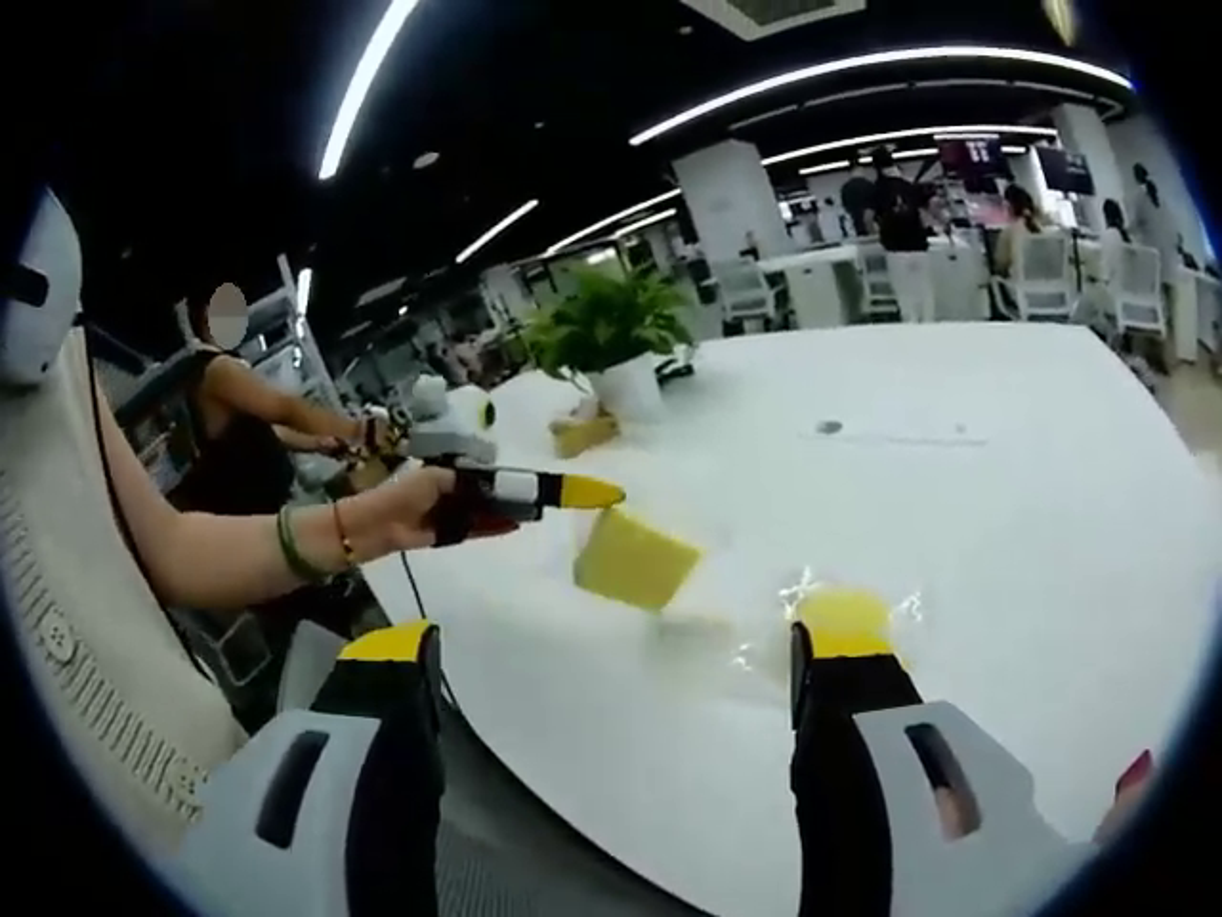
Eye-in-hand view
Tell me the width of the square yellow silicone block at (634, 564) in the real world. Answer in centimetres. 8.1 cm
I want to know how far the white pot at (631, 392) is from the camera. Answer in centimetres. 82.8 cm
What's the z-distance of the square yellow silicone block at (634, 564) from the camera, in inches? 11.9 in
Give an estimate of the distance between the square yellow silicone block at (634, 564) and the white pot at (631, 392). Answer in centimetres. 56.6 cm
